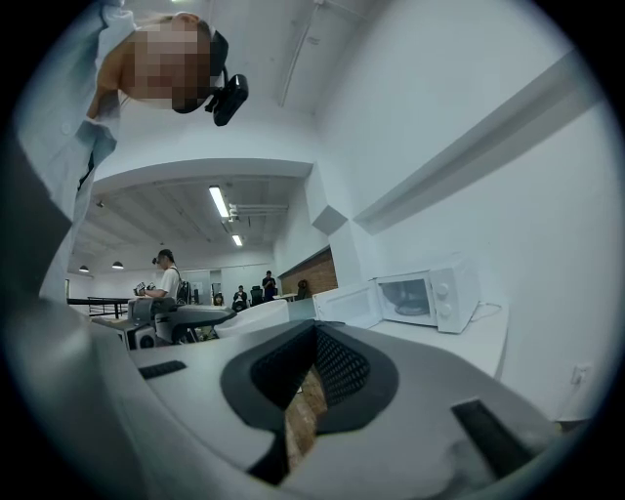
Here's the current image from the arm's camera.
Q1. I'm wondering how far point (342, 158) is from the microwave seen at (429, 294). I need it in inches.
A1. 45.2in

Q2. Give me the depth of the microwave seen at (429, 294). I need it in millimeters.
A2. 479mm

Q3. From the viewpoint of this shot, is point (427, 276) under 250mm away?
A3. no

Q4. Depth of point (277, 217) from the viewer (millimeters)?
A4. 3839mm

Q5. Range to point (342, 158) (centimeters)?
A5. 111.1cm

